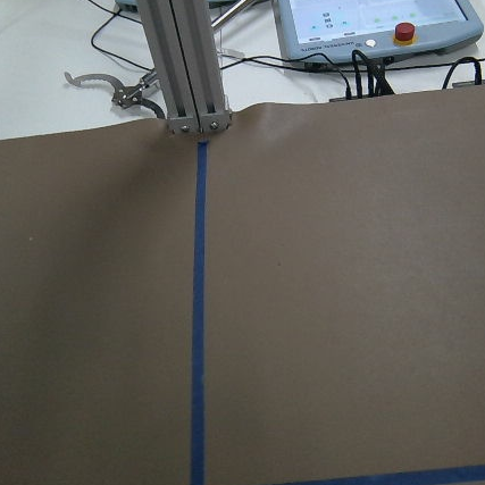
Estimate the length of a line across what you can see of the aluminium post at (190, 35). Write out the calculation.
True size: about 6.5 cm
Endpoints: (147, 45), (214, 31)
Size in pixels = sqrt((214 - 147)^2 + (45 - 31)^2) = 68 px
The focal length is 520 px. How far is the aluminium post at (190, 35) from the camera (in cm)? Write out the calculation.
Depth = focal length * true size / size in pixels = 520 * 6.5 / 68 = 49.7 cm
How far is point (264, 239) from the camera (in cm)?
49.8
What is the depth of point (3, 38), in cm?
95.4
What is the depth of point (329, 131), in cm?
58.0
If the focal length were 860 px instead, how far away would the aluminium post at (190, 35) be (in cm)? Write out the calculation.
Depth = focal length * true size / size in pixels = 860 * 6.5 / 68 = 82.2 cm
